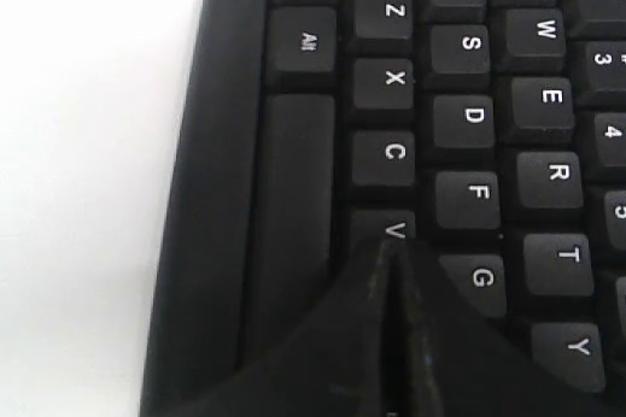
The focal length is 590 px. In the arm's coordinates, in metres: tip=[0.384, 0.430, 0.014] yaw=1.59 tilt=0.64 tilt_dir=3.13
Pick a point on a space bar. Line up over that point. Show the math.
Space bar: pixel (288, 221)
Going straight down, the gripper lands at: (391, 314)
Error right in the image: about -0.023 m
Error up in the image: about 0.019 m
Image right, in the arm's axes = (cos(yaw), sin(yaw)) = (cos(1.59), sin(1.59)) = (-0.019, 1.000)
Image up, in the arm's axes = (-sin(yaw), cos(yaw)) = (-1.000, -0.019)
Move = error right * image right + error up * image up = -0.023 * (-0.019, 1.000) + 0.019 * (-1.000, -0.019) = (-0.019, -0.023) m
New position = tip + move = (0.384, 0.430) + (-0.019, -0.023) = (0.365, 0.407) m
Length of the move = sqrt((-0.019)^2 + (-0.023)^2) = 0.030 m
Lined up to begin with (within 0.02 m)? 0.030 >= 0.02, so no
